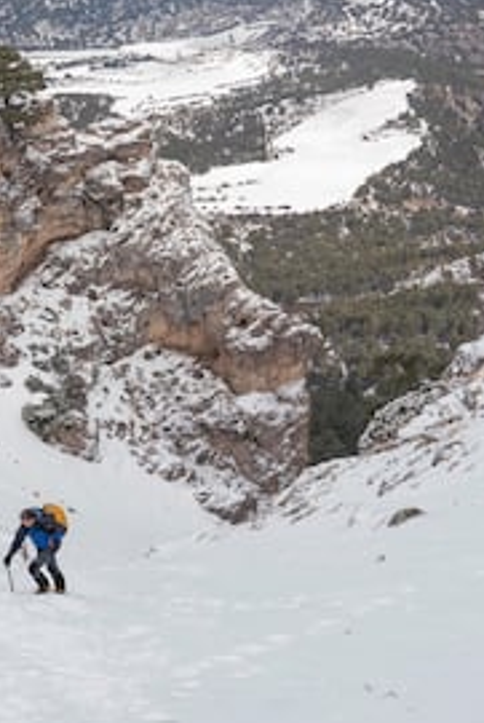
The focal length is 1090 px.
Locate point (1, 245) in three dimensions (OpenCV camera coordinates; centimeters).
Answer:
(-1007, -491, 4641)

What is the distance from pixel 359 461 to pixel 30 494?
11.2 metres

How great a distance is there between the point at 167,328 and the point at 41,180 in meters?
8.49

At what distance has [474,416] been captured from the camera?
1113 inches

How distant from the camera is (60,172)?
4793 centimetres

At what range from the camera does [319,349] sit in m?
52.6

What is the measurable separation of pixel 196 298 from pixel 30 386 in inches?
359

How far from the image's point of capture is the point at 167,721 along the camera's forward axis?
10.2 meters

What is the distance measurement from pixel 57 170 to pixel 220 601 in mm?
33983

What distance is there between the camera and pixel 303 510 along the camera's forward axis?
97.2 ft

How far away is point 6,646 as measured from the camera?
43.2 feet

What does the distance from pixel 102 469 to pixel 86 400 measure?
10.5ft

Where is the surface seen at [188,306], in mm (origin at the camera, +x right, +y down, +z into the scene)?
(-2373, -2474, 49268)

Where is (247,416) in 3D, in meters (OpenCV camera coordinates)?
(0.27, 2.33, 49.16)

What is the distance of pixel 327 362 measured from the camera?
206 feet

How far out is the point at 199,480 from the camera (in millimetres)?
45879

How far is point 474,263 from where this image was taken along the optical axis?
39654 millimetres
